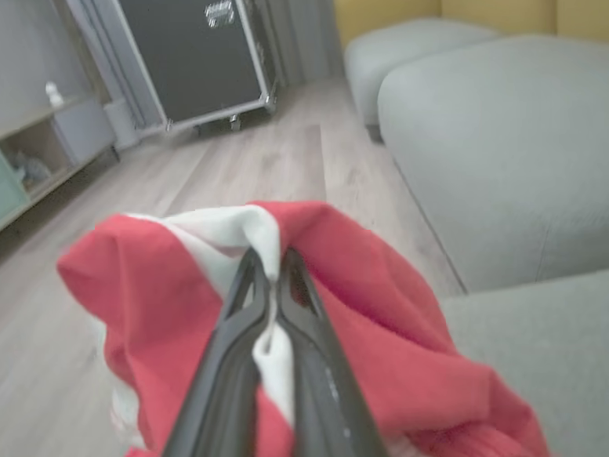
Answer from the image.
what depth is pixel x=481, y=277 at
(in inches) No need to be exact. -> Pixel x=481, y=277 sits about 24 inches away.
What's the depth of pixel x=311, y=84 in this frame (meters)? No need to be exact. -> I'd estimate 3.24 meters.
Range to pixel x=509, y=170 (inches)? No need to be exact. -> Close to 24 inches.
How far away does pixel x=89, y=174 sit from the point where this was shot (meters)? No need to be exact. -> Roughly 2.55 meters from the viewpoint.
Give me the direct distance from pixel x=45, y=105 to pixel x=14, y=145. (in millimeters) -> My estimate is 467 millimeters.
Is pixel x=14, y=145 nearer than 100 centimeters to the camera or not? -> no
